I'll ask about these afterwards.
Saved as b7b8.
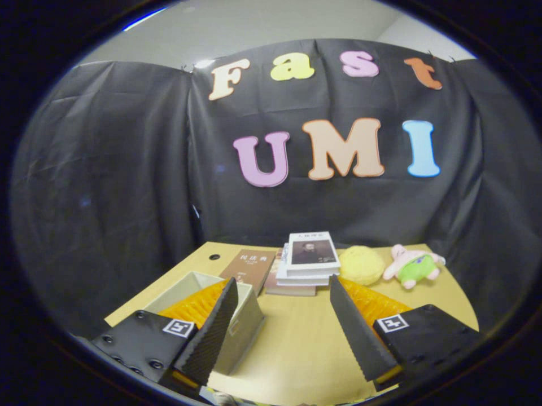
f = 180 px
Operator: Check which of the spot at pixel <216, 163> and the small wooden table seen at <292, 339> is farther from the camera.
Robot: the spot at pixel <216, 163>
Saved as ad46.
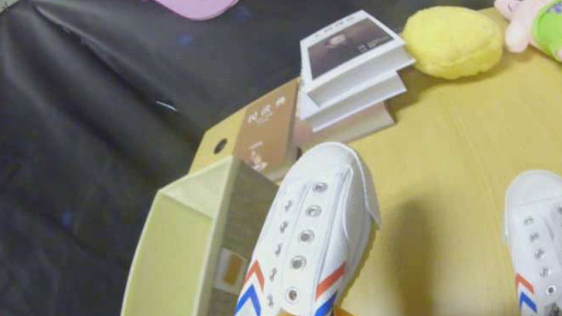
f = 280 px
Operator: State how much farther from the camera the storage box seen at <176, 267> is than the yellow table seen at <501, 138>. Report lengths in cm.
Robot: 10.4 centimetres
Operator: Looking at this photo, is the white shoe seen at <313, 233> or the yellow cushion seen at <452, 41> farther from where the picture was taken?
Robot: the yellow cushion
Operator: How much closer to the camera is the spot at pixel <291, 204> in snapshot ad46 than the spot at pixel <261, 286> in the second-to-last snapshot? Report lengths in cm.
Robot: 40.1 centimetres
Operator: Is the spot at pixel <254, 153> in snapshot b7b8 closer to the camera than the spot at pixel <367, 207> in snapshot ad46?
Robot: no
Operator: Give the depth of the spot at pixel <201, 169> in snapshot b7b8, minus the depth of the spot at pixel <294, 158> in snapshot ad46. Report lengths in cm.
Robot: 55.5 centimetres
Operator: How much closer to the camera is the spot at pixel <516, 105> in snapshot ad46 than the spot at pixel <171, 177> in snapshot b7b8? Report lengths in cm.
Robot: 66.7 centimetres
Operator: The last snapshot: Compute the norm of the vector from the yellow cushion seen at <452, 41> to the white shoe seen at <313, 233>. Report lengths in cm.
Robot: 37.5 centimetres
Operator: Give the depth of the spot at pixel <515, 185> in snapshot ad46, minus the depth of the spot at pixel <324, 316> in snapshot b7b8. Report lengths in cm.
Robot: -21.2 centimetres
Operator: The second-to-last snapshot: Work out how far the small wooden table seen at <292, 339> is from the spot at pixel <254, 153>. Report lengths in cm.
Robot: 94.5 centimetres
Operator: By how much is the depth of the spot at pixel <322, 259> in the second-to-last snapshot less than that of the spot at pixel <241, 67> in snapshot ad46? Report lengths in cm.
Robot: 34.7 centimetres
